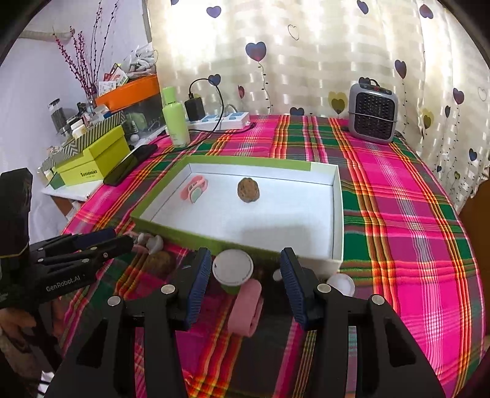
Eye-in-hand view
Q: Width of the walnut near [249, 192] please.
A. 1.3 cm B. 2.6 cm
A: B
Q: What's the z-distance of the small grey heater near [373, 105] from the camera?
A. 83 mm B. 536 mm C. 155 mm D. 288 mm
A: D
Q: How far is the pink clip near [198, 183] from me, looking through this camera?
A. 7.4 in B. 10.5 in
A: B
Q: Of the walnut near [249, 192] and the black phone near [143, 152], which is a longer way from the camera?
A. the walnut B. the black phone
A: B
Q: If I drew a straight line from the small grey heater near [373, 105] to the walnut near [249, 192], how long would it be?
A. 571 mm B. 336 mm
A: B
